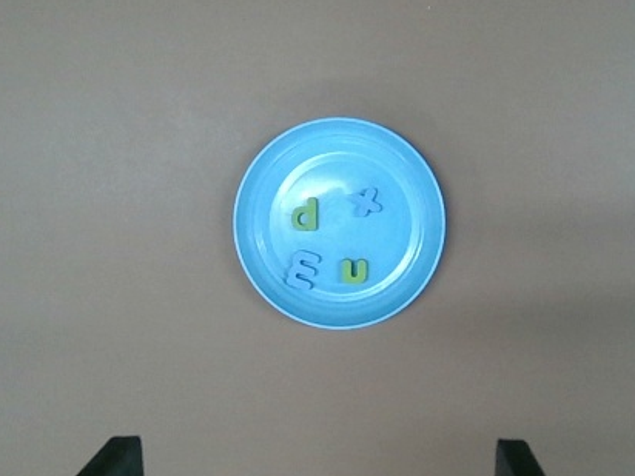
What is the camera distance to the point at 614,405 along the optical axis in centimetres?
57.9

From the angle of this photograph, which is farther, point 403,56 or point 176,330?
point 176,330

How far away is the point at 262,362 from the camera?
0.609 metres

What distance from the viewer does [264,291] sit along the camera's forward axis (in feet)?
1.898

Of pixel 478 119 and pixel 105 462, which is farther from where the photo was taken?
pixel 478 119

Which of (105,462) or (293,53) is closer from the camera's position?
(105,462)

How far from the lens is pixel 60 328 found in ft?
2.056

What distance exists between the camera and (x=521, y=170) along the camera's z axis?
568mm

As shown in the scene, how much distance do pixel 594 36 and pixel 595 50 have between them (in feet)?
0.043

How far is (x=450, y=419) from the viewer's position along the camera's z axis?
596 millimetres

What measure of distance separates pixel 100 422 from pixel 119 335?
0.318 ft

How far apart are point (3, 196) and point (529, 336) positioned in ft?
1.789

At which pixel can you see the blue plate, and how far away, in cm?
(341,222), 58.3 cm

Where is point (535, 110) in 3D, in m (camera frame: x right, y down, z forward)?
(0.210, -0.123, 0.562)

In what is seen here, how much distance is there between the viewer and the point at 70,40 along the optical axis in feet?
1.965

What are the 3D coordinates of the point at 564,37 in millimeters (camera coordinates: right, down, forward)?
(235, -191, 554)

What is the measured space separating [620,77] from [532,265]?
19.8cm

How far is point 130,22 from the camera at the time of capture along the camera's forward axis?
1.941 ft
